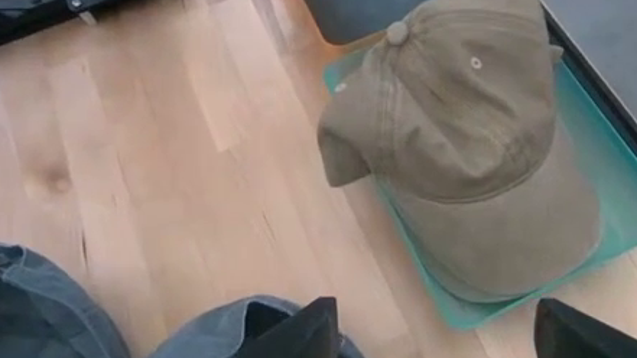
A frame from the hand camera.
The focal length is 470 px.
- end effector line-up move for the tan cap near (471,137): 4.3 centimetres to the right / 1.6 centimetres up
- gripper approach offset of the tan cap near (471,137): 22.1 centimetres
